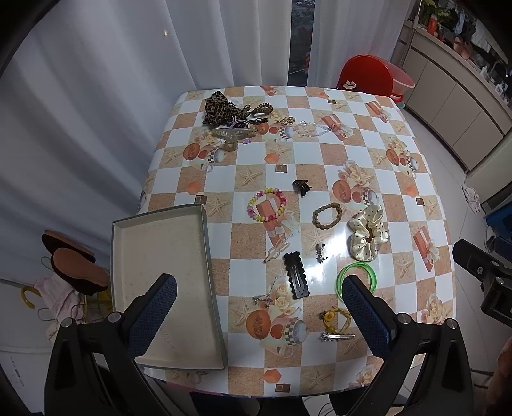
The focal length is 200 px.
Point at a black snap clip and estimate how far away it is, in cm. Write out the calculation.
Pixel: (296, 275)
Opposite edges: (290, 252), (302, 298)
Span in pixels = √((302 − 290)² + (298 − 252)²) = 48 px
Physical span ≈ 8.2 cm
Depth = focal length × physical span ÷ span in pixels = 200 × 8.2 ÷ 48 = 34.2 cm
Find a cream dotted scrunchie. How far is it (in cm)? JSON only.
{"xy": [368, 235], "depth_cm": 32.4}
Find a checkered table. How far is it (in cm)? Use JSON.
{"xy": [397, 179], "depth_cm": 38.3}
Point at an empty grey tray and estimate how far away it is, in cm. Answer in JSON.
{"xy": [160, 266], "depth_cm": 33.3}
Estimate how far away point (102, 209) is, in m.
0.52
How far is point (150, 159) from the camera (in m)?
0.51
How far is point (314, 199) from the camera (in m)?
0.38
